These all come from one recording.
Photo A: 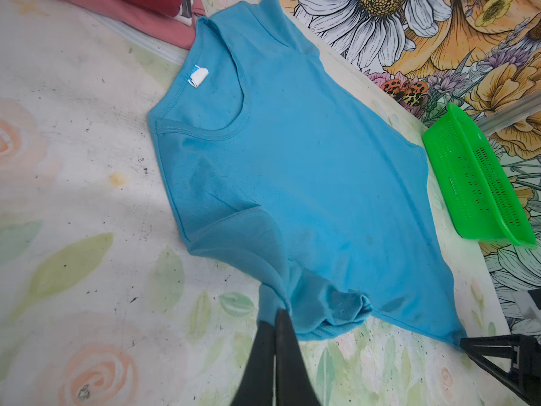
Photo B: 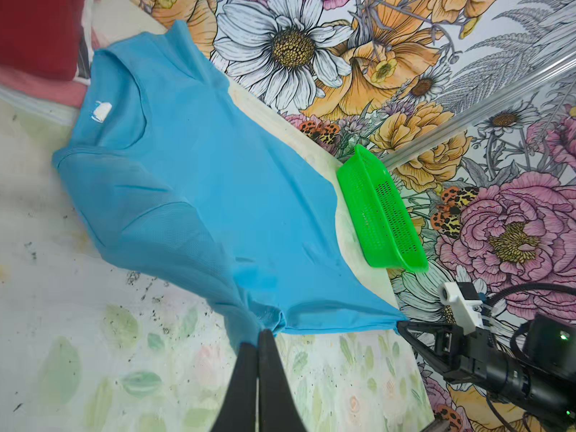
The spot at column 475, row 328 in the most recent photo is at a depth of 397mm.
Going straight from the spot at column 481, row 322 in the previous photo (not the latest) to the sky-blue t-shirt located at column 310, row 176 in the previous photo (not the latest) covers 492mm.
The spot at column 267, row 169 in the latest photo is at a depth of 474mm.
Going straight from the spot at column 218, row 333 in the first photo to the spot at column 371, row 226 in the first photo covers 280mm.
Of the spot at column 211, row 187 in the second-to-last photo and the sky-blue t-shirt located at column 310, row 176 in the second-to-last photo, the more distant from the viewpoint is the sky-blue t-shirt located at column 310, row 176 in the second-to-last photo.
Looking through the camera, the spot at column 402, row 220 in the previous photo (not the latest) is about 432mm away.
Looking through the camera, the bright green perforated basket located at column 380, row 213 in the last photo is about 674mm away.
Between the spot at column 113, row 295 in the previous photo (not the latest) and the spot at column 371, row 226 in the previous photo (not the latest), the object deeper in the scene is the spot at column 371, row 226 in the previous photo (not the latest).
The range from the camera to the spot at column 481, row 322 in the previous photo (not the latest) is 474mm.
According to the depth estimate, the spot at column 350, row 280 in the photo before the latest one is 311mm from the camera.
